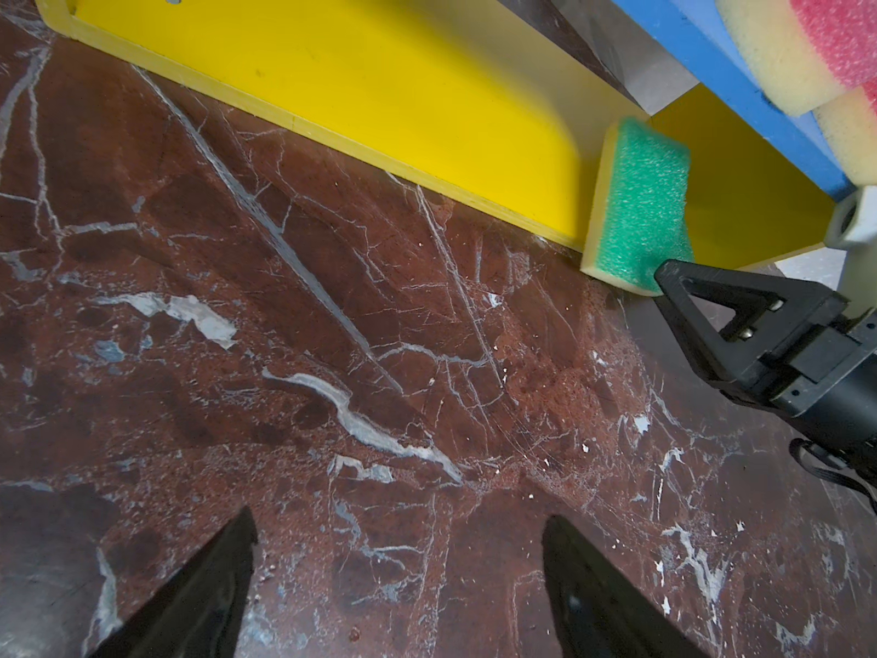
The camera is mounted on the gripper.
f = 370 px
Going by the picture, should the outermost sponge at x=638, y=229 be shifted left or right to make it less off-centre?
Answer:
Left
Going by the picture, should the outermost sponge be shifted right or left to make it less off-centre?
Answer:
Left
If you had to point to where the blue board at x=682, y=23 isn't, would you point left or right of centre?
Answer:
Left
